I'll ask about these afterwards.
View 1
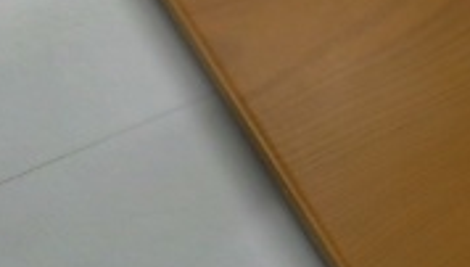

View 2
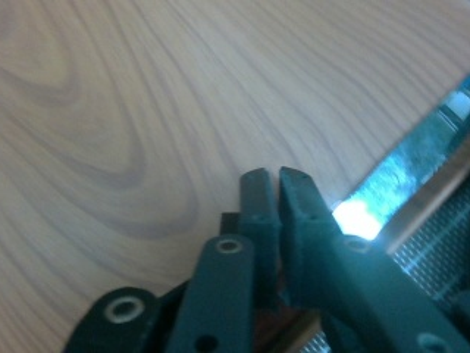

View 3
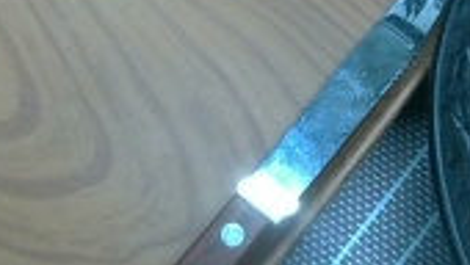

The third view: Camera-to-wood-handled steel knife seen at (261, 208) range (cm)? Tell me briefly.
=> Roughly 15.6 cm.
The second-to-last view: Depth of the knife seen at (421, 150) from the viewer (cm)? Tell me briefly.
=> 11.0 cm or so.
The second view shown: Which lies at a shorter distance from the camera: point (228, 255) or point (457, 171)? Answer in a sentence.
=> Pretty sure it's point (228, 255).
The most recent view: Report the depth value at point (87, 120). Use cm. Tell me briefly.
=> Approximately 17.3 cm.
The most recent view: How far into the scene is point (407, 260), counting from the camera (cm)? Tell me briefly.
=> 16.1 cm, roughly.
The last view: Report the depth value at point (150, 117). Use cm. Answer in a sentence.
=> I'd estimate 17.3 cm.
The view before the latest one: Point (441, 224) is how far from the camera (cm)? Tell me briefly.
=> Maybe 10.8 cm.
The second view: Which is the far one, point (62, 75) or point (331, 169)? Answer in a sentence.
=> Point (62, 75) is deeper.
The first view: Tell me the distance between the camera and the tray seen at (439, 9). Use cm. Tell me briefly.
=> Roughly 24.3 cm from the viewpoint.
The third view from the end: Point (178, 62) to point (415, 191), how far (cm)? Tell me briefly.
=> ~9.5 cm
